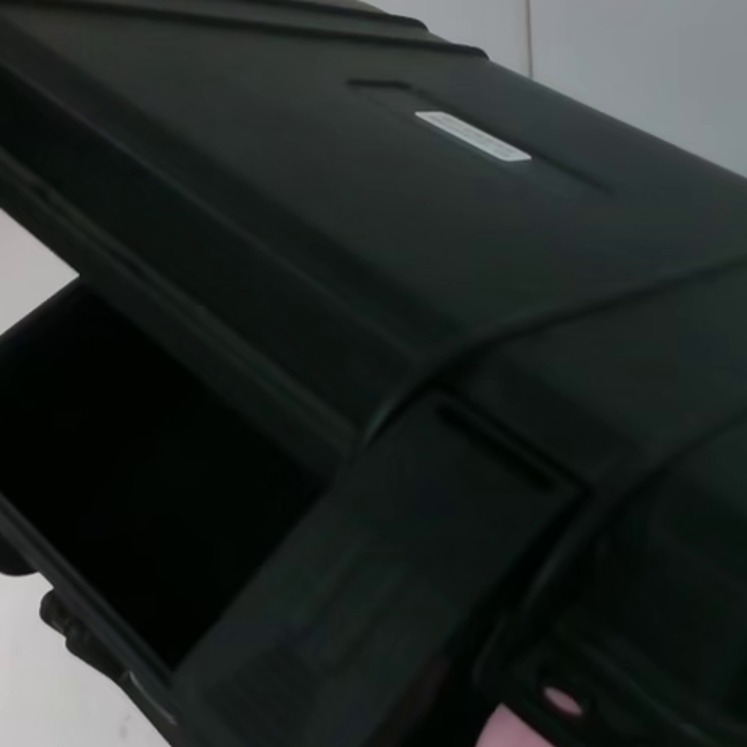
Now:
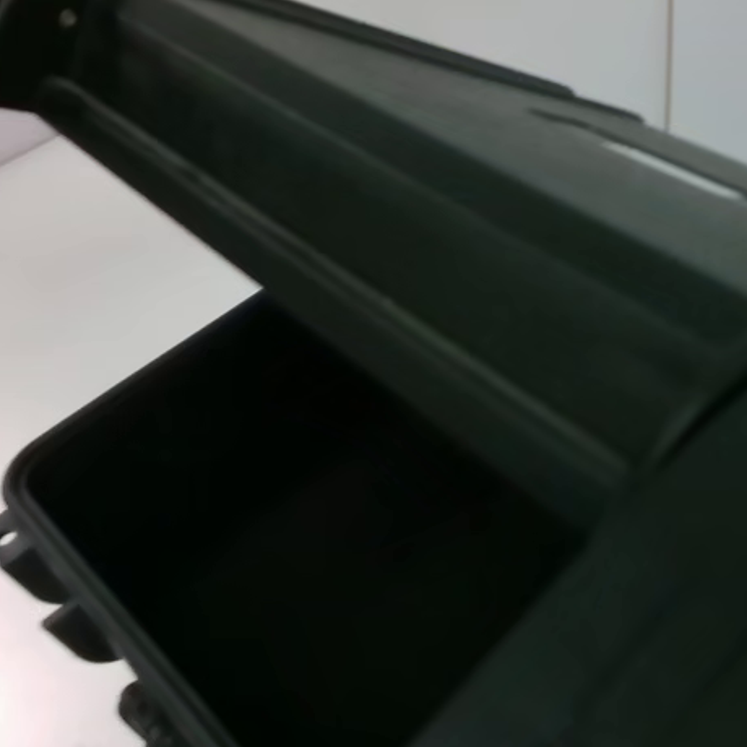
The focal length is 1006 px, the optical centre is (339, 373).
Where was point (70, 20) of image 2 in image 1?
out of view
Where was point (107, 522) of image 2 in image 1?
[20, 449]
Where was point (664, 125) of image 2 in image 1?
[528, 37]
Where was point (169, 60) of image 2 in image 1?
[17, 87]
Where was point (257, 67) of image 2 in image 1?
[90, 98]
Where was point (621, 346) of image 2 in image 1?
[358, 351]
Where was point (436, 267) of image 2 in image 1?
[233, 282]
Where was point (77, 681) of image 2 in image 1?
[6, 589]
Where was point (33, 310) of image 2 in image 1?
out of view
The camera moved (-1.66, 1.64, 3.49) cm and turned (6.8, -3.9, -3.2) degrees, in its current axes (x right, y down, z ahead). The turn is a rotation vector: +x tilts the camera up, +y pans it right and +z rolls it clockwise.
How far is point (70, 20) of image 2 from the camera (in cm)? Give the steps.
In image 1: out of view, so can't triangulate
Depth: about 17.0 cm
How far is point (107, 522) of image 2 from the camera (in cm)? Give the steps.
In image 1: (20, 449)
Lens distortion: small
Without the rotation = (20, 449) rotated by (-6.8, 3.9, 3.2) degrees = (83, 552)
Shift in y = 552 - 522 = 30 px
Pixels from centre = 552 - 373 = 179 px
Depth = (focal length * move down - pixels from centre * move ahead) / shift = (1006 * 1.64 - 179 * 3.49) / 30 = (1649.84 - 624.71) / 30 = 1025.13 / 30 = 34.2 cm
